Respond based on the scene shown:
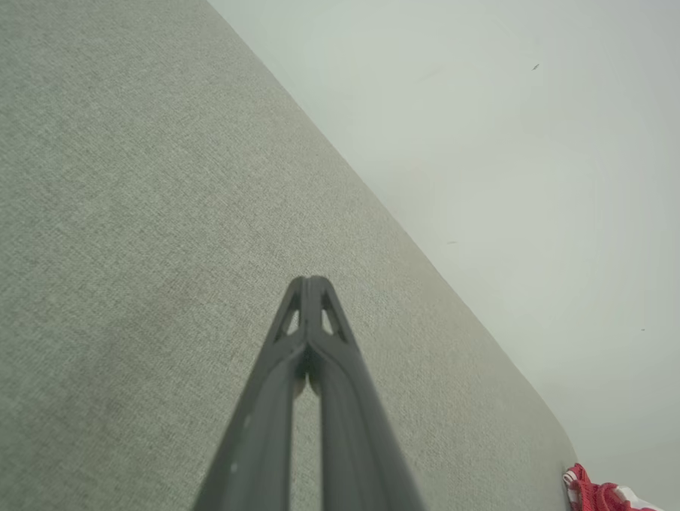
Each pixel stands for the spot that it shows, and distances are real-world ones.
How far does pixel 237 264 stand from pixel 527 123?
51.5 centimetres

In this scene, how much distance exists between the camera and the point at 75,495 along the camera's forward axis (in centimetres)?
11.3

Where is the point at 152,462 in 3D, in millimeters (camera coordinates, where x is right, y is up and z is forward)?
(-71, -79, 132)

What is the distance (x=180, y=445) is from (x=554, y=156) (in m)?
0.614

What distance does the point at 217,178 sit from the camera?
0.216 meters

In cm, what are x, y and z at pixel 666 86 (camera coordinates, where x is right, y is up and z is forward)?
(42.6, 22.0, 49.8)

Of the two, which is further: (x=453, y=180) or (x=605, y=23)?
(x=453, y=180)

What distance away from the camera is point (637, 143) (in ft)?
1.784

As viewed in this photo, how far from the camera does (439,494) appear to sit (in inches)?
9.81

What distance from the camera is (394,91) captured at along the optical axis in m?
0.543

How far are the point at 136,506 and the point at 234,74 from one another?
0.986 feet

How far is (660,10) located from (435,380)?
1.719 ft

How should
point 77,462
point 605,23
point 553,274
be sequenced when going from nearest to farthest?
1. point 77,462
2. point 605,23
3. point 553,274

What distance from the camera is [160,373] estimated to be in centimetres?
14.5

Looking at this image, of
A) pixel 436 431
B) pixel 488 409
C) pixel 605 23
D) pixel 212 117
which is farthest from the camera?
pixel 605 23

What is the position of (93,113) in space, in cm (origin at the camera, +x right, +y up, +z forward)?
(-12.5, 7.2, 17.1)

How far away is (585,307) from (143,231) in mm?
782

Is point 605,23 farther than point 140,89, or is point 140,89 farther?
point 605,23

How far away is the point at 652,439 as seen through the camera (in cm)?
89.5

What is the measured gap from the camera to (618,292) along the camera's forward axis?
2.255 ft

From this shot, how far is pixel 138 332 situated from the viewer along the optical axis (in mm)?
145

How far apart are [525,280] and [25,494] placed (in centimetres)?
73.8

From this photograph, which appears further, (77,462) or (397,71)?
(397,71)
